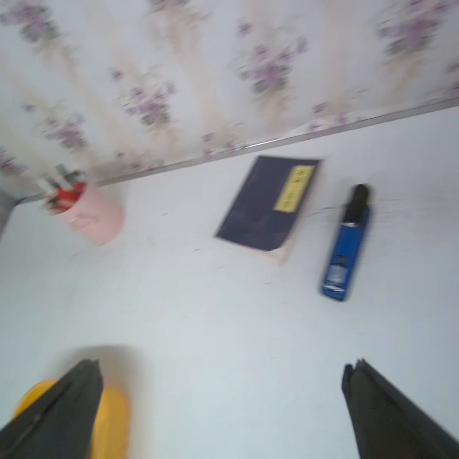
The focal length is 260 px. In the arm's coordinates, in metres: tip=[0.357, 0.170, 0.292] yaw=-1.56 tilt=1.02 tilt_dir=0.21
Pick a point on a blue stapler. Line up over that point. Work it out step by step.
Blue stapler: at (351, 231)
Spot straight below the gripper: (285, 385)
Offset right in the image ≈ 0.114 m
Offset up in the image ≈ 0.174 m
Image right, in the arm's axes = (cos(yaw), sin(yaw)) = (cos(-1.56), sin(-1.56)) = (0.011, -1.000)
Image up, in the arm's axes = (-sin(yaw), cos(yaw)) = (1.000, 0.011)
Move = offset right × image right + offset up × image up = 0.114 × (0.011, -1.000) + 0.174 × (1.000, 0.011) = (0.175, -0.112) m
New position = tip + move = (0.357, 0.170) + (0.175, -0.112) = (0.532, 0.058) m
Length of the move = √(0.175² + (-0.112)²) = 0.208 m
Lined up before the move (within 0.02 m)? 0.208 ≥ 0.02, so no
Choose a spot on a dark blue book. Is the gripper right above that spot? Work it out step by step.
Dark blue book: at (259, 222)
Spot straight below the gripper: (285, 385)
Offset right in the image ≈ -0.015 m
Offset up in the image ≈ 0.223 m
Image right, in the arm's axes = (cos(yaw), sin(yaw)) = (cos(-1.56), sin(-1.56)) = (0.011, -1.000)
Image up, in the arm's axes = (-sin(yaw), cos(yaw)) = (1.000, 0.011)
Move = offset right × image right + offset up × image up = -0.015 × (0.011, -1.000) + 0.223 × (1.000, 0.011) = (0.223, 0.017) m
New position = tip + move = (0.357, 0.170) + (0.223, 0.017) = (0.580, 0.187) m
Length of the move = √(0.223² + 0.017²) = 0.224 m
Lined up (within 0.02 m)? 0.224 ≥ 0.02, so no
